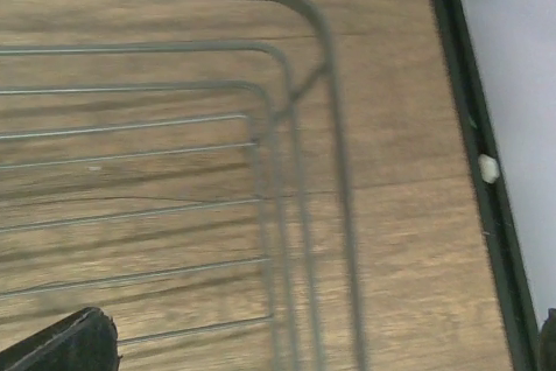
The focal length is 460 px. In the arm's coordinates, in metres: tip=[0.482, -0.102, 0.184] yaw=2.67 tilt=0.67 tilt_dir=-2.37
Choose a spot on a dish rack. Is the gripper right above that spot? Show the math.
Dish rack: at (39, 233)
Going straight down, the gripper lands at: (253, 289)
Gap right in the image: about -0.111 m
Gap up in the image: about 0.028 m
Image right, in the arm's axes = (cos(yaw), sin(yaw)) = (cos(2.67), sin(2.67)) = (-0.891, 0.454)
Image up, in the arm's axes = (-sin(yaw), cos(yaw)) = (-0.454, -0.891)
Move = gap right * image right + gap up * image up = -0.111 * (-0.891, 0.454) + 0.028 * (-0.454, -0.891) = (0.086, -0.075) m
Target = tip + move = (0.482, -0.102) + (0.086, -0.075) = (0.568, -0.177) m
Length of the move = sqrt(0.086^2 + (-0.075)^2) = 0.114 m
Lined up (within 0.02 m)? 0.114 >= 0.02, so no
